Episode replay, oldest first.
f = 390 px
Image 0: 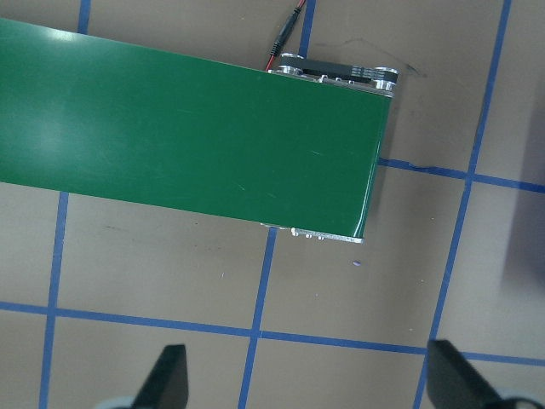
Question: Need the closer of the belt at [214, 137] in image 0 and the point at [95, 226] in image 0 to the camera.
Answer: belt at [214, 137] in image 0

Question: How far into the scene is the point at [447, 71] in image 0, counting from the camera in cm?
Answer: 48.1

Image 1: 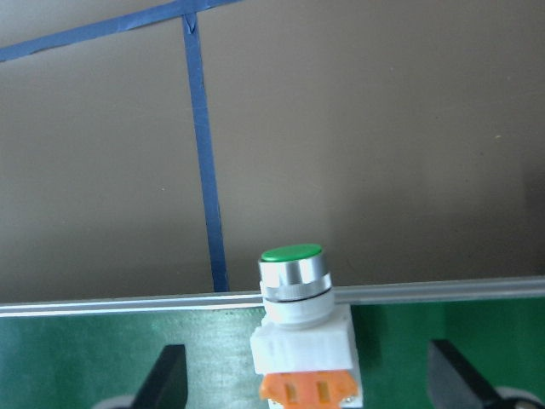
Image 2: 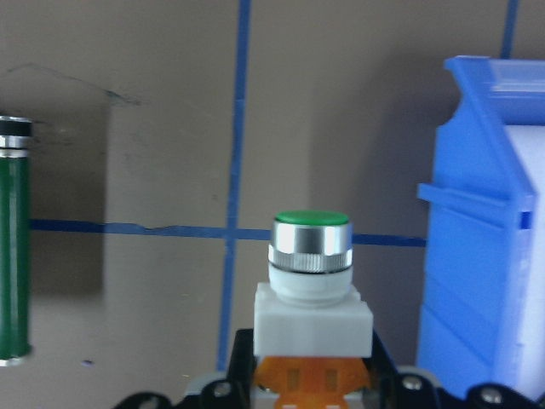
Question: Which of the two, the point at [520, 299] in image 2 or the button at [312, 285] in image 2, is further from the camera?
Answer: point at [520, 299] in image 2

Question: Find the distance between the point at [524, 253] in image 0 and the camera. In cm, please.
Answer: 52.9

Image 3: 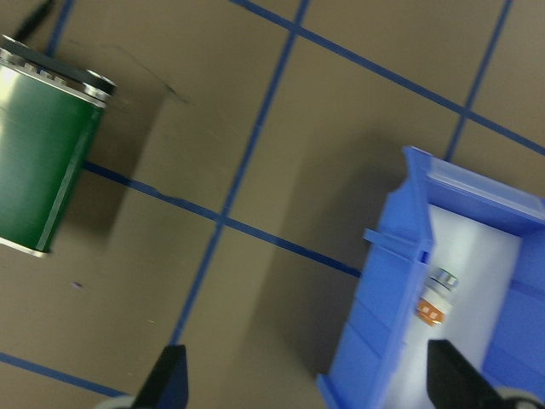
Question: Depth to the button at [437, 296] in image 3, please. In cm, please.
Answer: 47.4

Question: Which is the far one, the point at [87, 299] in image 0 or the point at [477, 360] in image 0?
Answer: point at [477, 360] in image 0

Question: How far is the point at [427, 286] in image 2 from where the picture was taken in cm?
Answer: 38.0

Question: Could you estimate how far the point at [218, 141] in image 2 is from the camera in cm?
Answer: 34.7

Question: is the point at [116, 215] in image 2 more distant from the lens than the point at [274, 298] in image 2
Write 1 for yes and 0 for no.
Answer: 1

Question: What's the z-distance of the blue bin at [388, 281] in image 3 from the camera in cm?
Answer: 41.6

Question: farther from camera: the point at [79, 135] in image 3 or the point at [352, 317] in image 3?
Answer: point at [352, 317] in image 3

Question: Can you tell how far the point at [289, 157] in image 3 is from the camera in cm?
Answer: 47.6

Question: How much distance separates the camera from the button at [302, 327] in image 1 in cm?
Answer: 15.6

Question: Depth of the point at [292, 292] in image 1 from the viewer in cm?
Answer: 15.5

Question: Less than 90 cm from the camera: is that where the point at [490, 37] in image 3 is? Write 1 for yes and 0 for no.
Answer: 1

